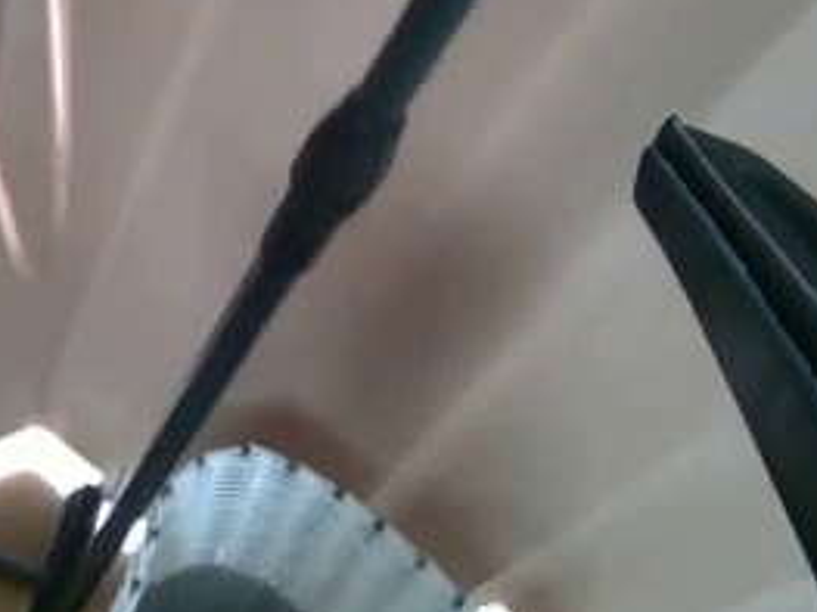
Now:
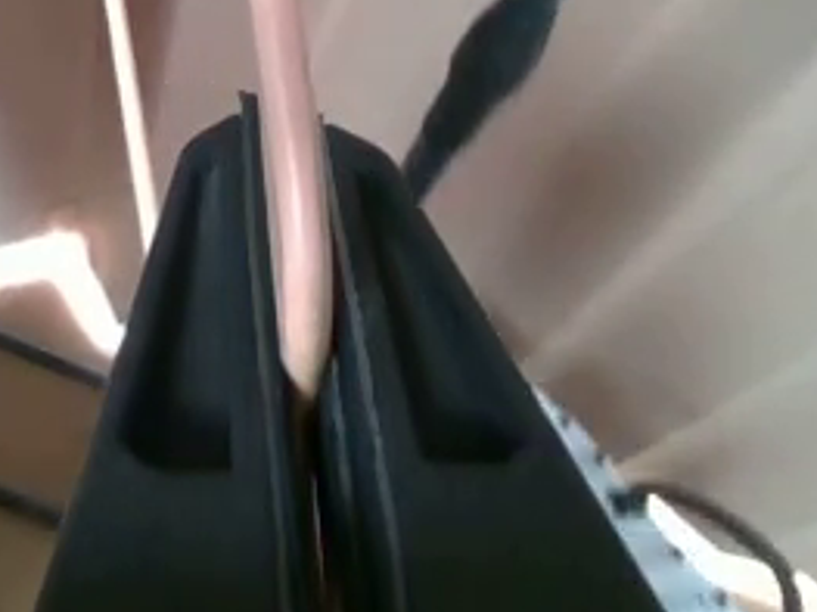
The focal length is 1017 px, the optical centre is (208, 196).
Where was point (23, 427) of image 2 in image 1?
out of view
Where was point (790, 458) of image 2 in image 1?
[630, 580]
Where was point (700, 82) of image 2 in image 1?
[537, 206]
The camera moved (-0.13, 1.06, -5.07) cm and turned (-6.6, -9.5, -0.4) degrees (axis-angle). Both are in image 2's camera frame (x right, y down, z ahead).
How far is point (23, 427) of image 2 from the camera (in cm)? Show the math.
Match in image 1: out of view, so can't triangulate
Depth ≈ 110.9 cm
